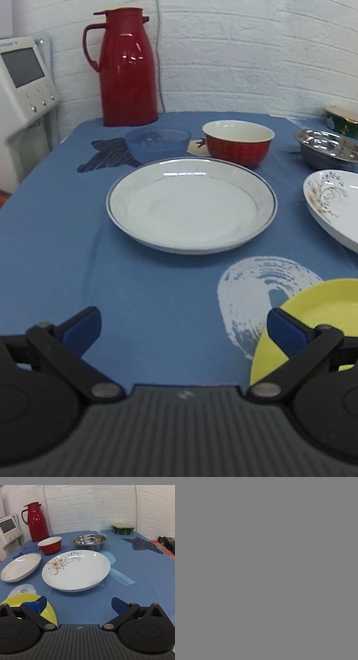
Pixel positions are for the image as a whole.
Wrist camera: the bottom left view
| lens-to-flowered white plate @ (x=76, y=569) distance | 28.7 centimetres |
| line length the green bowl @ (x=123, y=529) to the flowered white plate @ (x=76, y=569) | 43.1 centimetres |
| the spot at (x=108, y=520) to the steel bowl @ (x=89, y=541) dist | 36.8 centimetres |
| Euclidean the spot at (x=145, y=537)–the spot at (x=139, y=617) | 82.8 centimetres |
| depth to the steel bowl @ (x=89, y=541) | 41.5 centimetres |
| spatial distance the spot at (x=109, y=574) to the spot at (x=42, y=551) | 28.2 centimetres |
